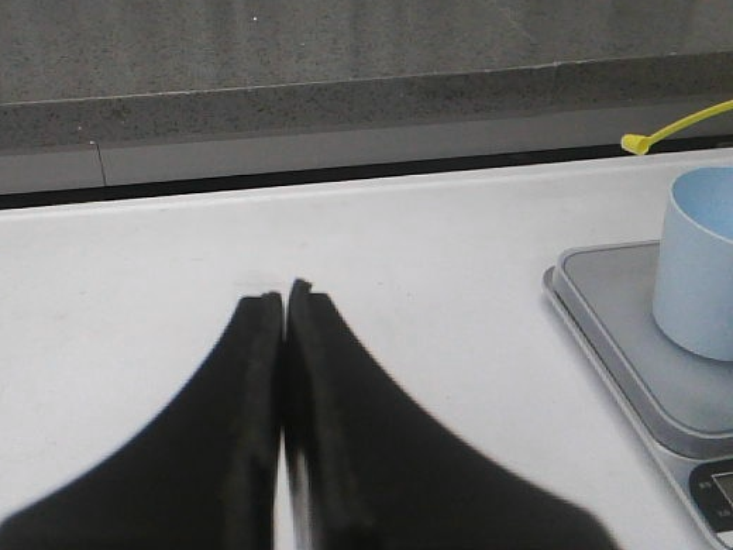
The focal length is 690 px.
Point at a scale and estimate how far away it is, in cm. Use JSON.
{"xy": [674, 394], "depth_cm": 34.8}
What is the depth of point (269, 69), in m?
0.57
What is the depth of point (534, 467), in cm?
35.9
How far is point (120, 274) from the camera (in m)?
0.50
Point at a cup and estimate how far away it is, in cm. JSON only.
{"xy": [694, 282], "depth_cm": 34.4}
